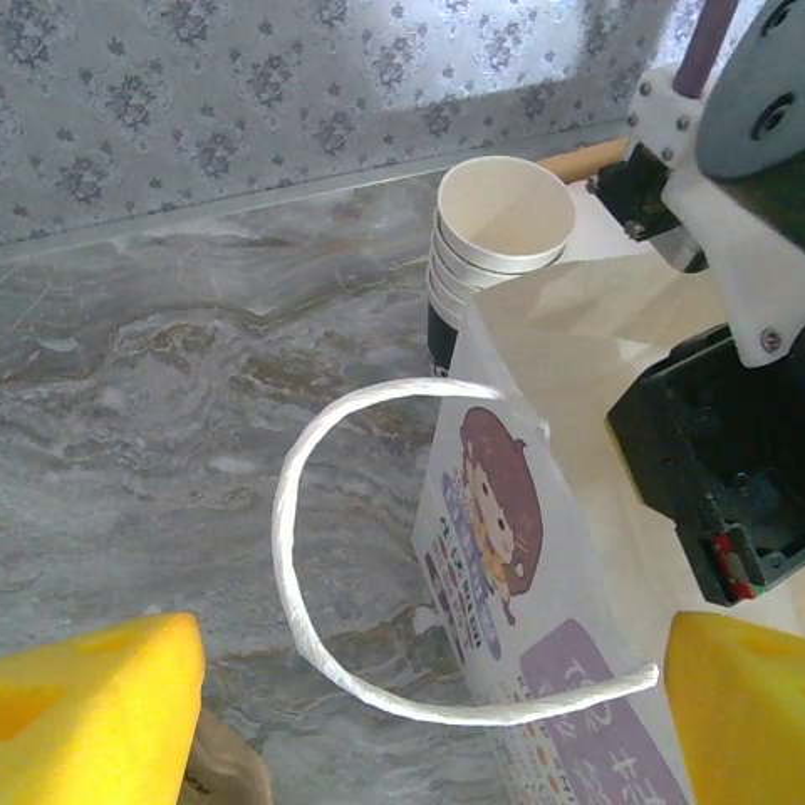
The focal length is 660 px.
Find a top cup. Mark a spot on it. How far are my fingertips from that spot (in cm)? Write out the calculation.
Where the fingertips would meet: at (433, 651), depth ≈ 9.3 cm
Top cup: at (507, 213), depth ≈ 43.1 cm
Forward = object depth - fingertip depth = 43.1 - 9.3 = 33.8 cm
Right of the fingertips ≈ 5.3 cm
Down from the fingertips ≈ -15.9 cm
Total distance = √(forward² + right² + down²) = √(33.8² + 5.3² + (-15.9)²) = 37.7 cm
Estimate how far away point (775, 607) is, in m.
0.281
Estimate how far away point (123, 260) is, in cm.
57.4
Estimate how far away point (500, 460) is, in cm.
24.3
